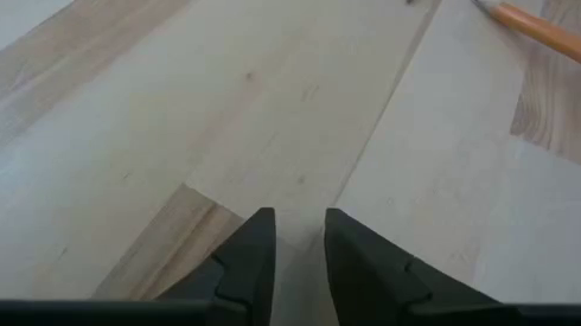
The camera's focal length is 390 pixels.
Question: what is distance of pixel (x=317, y=250) to the camera
Answer: ~4 in.

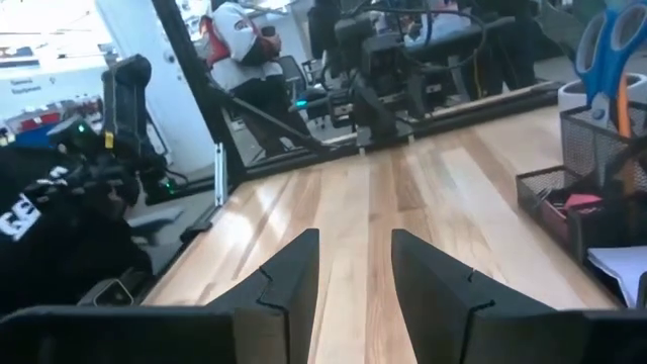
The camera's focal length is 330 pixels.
Question: what is distance of pixel (x=376, y=113) to the camera
Answer: ~19 in.

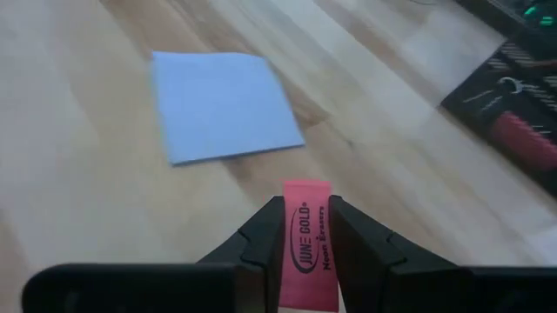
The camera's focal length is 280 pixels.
Question: what is distance of pixel (x=280, y=112) to the camera
Answer: ~7 in.

